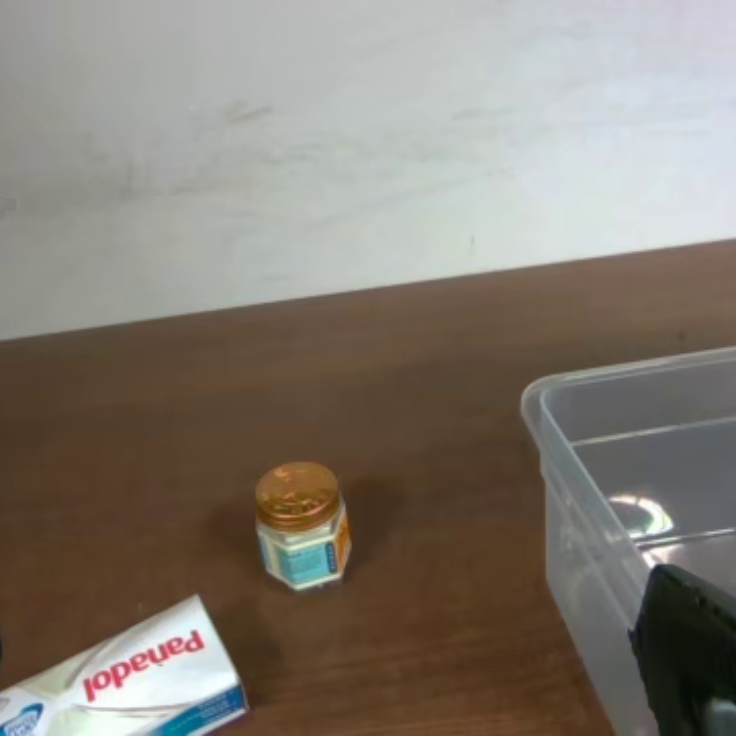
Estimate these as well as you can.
In this picture, how far from the camera is the jar?
Answer:
30.7 centimeters
Compared to 6.9 centimeters, is the jar wider? (Y/N)
Answer:
N
